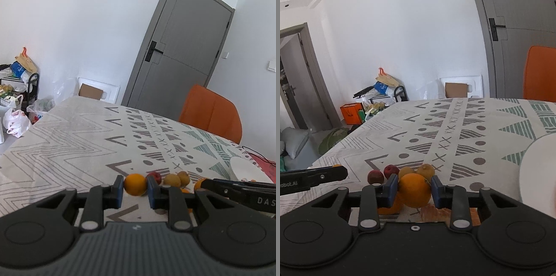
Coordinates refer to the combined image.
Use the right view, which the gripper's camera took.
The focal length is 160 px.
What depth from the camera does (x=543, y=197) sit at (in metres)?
0.132

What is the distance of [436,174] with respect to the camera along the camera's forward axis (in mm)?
224

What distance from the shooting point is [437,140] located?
292 millimetres

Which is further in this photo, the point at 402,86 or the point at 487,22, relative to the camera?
the point at 402,86

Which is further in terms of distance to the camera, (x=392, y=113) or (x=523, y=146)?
(x=392, y=113)

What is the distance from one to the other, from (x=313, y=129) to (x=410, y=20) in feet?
8.785

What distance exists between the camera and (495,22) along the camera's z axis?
1046mm

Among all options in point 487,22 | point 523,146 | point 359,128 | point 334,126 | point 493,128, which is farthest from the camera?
point 334,126

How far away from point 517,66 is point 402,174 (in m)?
1.570

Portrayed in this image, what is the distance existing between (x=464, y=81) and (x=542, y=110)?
1.344 m

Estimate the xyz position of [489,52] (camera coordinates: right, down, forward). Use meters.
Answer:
(0.693, -0.819, 1.250)

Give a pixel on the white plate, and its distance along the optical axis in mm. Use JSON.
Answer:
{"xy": [543, 160], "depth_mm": 160}

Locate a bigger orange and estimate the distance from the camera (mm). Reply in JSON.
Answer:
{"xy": [415, 189], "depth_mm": 125}

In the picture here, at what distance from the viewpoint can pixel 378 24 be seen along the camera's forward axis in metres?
1.502

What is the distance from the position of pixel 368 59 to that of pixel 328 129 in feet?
5.282

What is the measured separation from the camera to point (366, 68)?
1939mm

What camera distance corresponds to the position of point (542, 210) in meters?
0.119

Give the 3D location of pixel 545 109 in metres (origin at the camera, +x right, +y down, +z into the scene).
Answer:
(0.316, -0.071, 0.296)

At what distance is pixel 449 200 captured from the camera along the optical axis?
0.300 ft
